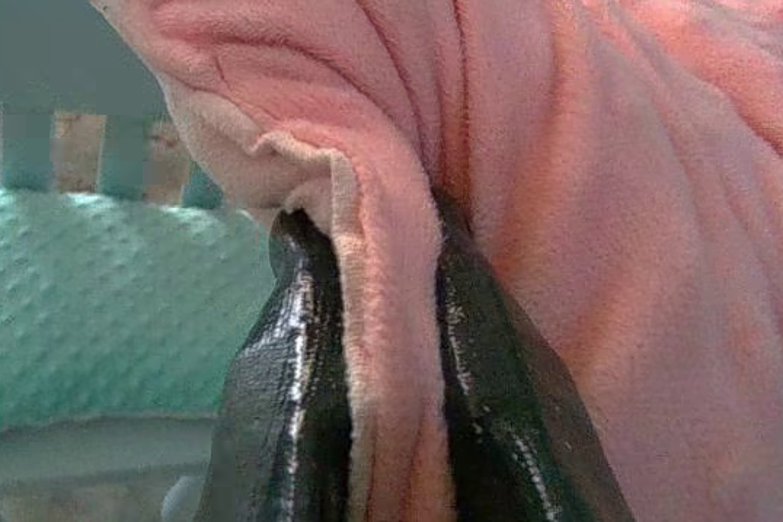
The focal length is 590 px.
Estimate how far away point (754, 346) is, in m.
0.099
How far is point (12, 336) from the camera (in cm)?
43.3
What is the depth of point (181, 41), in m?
0.096
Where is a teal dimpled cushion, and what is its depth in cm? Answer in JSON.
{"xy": [19, 308], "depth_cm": 44.4}
